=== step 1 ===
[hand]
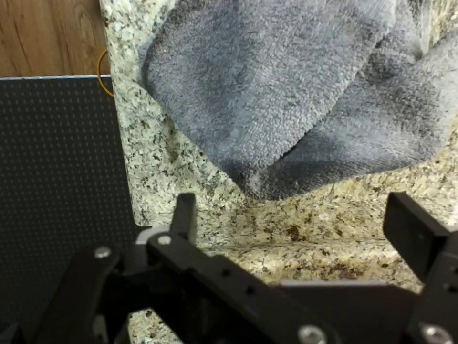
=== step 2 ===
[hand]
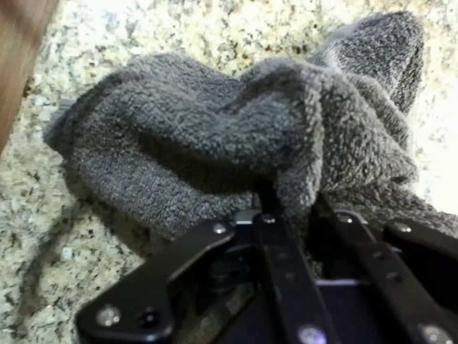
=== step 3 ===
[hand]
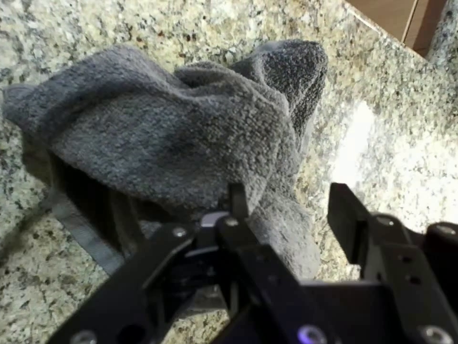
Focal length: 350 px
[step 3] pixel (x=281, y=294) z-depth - 0.08 metres
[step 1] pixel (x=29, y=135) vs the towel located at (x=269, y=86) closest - the towel located at (x=269, y=86)
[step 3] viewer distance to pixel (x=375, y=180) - 0.50 metres
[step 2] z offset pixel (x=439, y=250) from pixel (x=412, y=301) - 0.03 metres
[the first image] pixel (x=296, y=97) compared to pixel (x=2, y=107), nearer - pixel (x=296, y=97)
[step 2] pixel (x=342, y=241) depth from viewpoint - 0.12 metres
